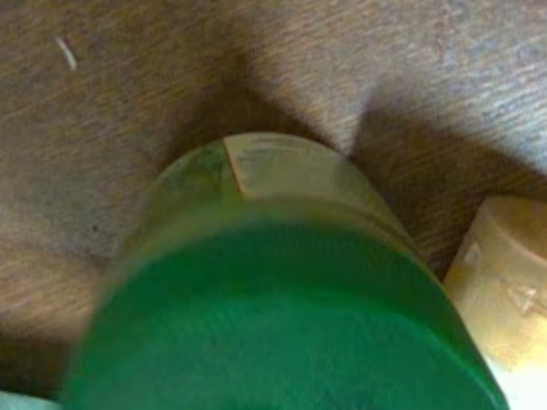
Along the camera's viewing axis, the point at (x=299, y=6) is 14.1 cm out.
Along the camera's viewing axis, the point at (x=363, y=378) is 7.8 cm out.
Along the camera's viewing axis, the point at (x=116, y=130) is 14.9 cm out.
